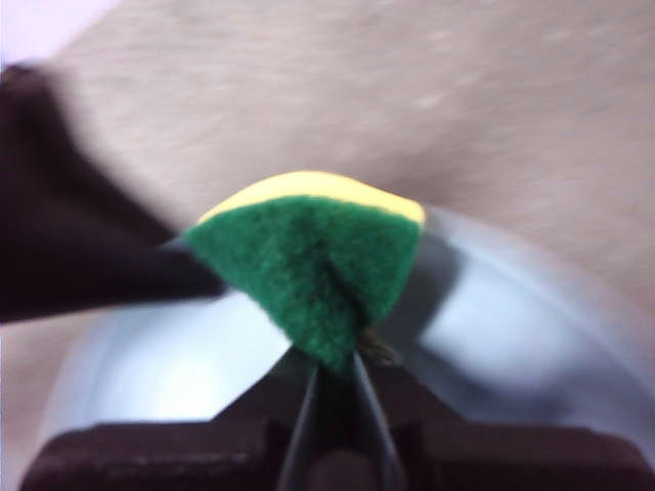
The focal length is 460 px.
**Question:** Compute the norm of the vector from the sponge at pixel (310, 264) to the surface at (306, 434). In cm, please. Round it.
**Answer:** ~4 centimeters

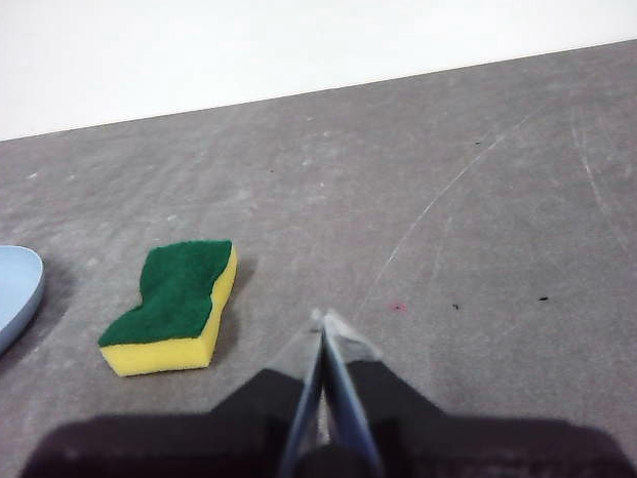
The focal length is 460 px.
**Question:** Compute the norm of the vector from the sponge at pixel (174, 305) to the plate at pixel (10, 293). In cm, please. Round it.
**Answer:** ~19 centimeters

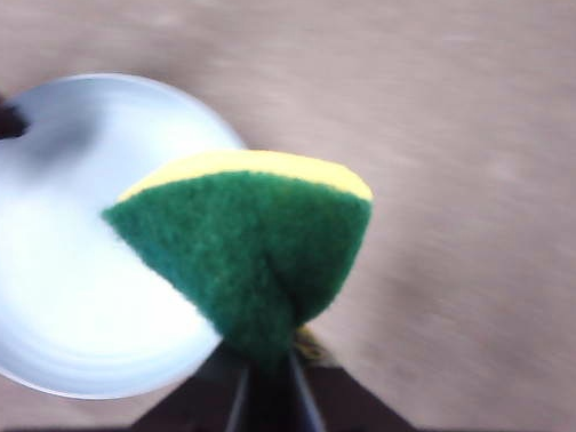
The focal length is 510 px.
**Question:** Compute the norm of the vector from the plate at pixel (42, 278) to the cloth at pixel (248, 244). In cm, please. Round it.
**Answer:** ~30 centimeters

